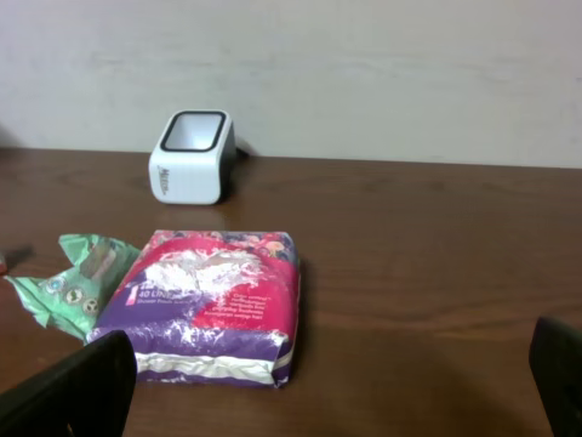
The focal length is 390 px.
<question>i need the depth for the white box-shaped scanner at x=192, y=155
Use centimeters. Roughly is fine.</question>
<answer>Roughly 48 cm.</answer>
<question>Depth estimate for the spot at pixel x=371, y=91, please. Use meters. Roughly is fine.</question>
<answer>Roughly 0.55 m.</answer>
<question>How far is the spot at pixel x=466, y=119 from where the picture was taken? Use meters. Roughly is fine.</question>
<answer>Roughly 0.54 m.</answer>
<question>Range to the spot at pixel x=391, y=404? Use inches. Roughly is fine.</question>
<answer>Roughly 10 in.</answer>
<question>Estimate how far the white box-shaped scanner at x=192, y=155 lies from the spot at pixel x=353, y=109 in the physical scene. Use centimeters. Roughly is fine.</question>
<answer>Roughly 24 cm.</answer>
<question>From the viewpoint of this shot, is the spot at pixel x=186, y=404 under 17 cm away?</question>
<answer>No.</answer>
